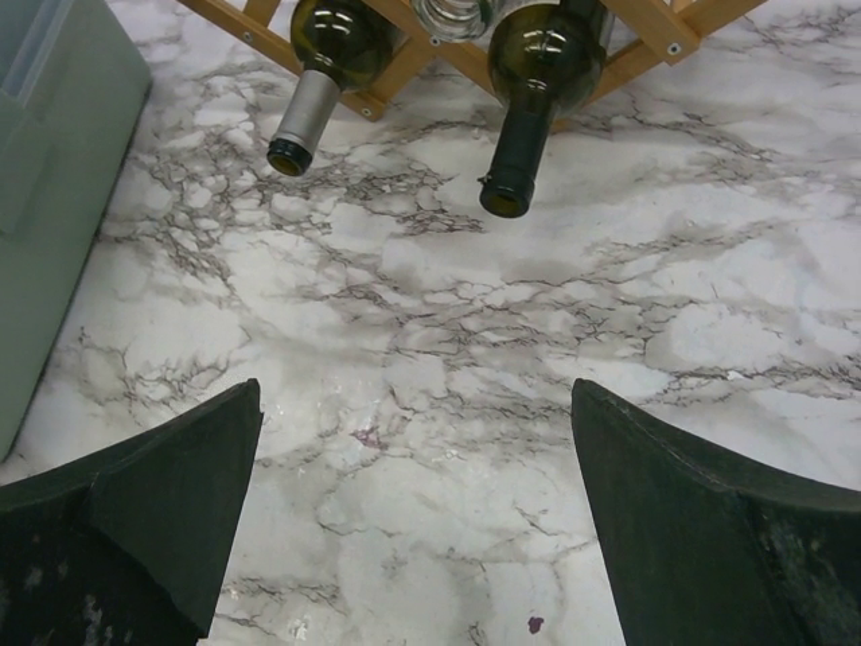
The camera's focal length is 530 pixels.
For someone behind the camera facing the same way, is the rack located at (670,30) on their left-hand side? no
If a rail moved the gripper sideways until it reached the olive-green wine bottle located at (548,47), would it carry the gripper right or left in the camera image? right
